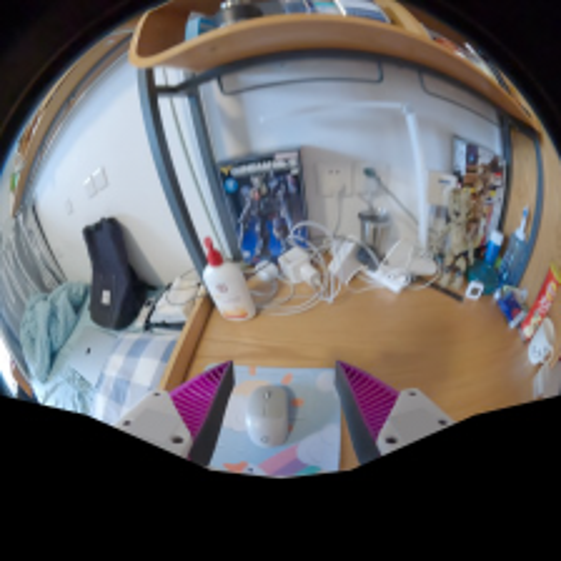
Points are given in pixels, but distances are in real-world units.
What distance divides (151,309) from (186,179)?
2.027 feet

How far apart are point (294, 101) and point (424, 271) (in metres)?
0.65

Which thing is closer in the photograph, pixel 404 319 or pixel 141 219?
pixel 404 319

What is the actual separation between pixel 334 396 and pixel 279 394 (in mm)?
117

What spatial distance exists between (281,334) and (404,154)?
0.65m

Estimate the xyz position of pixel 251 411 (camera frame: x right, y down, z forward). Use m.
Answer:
(-0.055, 0.247, 0.353)

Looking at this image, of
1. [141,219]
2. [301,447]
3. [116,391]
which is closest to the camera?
[301,447]

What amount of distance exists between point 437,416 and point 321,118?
682mm

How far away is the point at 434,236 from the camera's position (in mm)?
590

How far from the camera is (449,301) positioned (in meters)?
0.50

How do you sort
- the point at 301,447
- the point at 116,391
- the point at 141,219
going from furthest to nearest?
the point at 141,219 → the point at 116,391 → the point at 301,447

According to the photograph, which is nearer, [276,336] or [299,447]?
[299,447]

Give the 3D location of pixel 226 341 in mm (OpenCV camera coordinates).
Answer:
(-145, 165, 557)

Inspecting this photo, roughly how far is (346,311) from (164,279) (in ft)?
3.01

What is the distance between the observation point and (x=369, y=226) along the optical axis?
23.51 inches

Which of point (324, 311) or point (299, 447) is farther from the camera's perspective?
point (324, 311)

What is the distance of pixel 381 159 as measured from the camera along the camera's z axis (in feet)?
1.77

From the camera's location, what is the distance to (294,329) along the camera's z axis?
1.819ft

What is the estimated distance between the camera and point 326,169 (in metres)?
0.59

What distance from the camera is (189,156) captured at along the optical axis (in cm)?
58.5

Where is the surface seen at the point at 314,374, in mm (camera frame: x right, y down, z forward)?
(73, 208, 448)

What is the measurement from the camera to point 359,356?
462mm

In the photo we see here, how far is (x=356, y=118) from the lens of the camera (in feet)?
1.55
